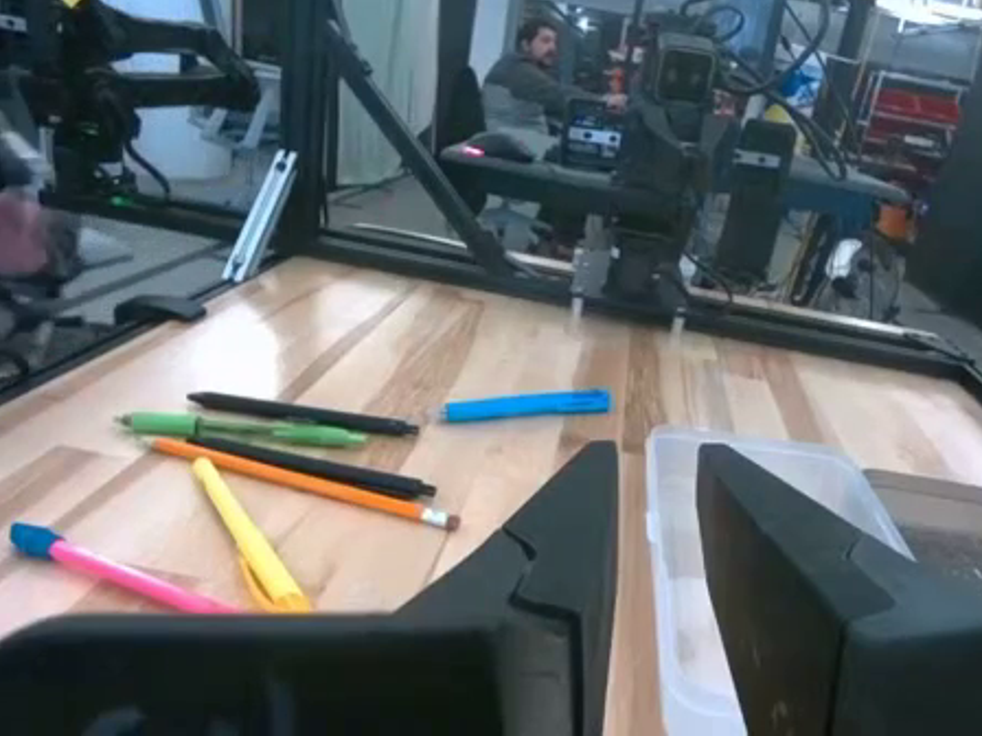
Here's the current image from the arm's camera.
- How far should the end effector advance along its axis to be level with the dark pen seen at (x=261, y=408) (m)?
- 0.310 m
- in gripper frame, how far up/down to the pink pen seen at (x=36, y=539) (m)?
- 0.132 m down
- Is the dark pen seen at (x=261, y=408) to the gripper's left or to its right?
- Left
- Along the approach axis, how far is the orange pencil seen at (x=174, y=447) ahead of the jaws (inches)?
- 10.0 in
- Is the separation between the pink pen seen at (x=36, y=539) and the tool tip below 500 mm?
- Yes
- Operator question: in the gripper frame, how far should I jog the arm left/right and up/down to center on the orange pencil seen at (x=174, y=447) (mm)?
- 243 mm left / 136 mm down
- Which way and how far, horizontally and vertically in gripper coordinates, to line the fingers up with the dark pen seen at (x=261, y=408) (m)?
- 0.219 m left / 0.139 m down
